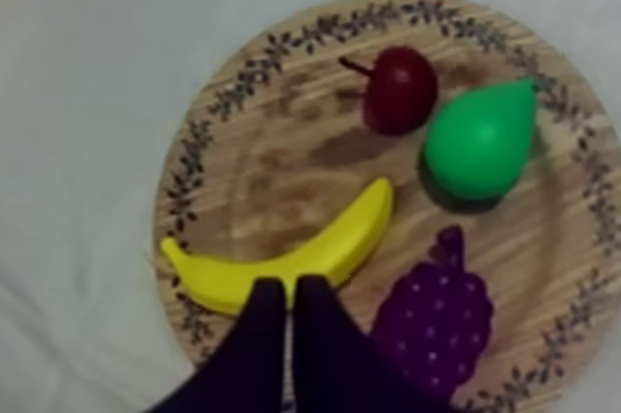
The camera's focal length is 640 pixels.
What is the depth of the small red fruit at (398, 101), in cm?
43.7
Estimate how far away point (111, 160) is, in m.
0.497
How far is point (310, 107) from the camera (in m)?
0.460
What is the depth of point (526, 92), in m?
0.379
